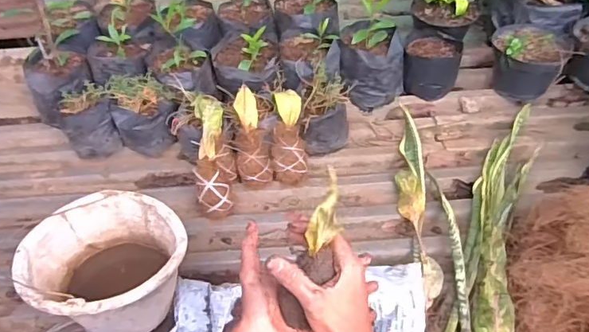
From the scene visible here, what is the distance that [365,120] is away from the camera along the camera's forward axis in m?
1.139

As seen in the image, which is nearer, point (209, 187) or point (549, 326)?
point (549, 326)

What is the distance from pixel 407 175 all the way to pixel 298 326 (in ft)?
1.809

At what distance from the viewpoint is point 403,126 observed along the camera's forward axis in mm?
1120

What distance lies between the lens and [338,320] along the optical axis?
0.443 m

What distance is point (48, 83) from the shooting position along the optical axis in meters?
1.119

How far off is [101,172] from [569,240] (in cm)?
91.3

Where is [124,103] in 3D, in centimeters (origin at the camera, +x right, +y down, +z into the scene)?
(-37.0, -13.7, 106.0)

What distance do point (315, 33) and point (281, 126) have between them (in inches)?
11.22

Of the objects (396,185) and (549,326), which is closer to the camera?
(549,326)

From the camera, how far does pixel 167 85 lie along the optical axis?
1.086m

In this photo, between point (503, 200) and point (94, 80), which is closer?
point (503, 200)

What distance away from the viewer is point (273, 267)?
44.0cm

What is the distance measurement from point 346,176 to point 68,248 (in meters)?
0.544

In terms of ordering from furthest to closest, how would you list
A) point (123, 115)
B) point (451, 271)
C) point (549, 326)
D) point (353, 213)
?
1. point (123, 115)
2. point (353, 213)
3. point (451, 271)
4. point (549, 326)

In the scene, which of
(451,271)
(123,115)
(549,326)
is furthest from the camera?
(123,115)

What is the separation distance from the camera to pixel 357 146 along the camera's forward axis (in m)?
1.102

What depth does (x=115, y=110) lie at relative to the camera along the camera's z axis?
1.080m

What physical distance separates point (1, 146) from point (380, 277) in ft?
3.105

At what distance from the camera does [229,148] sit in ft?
3.273

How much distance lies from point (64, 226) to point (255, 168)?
1.190 ft

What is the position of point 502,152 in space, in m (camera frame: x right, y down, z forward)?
(0.433, -0.028, 1.001)

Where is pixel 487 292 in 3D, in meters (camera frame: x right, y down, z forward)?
(0.314, 0.206, 0.780)
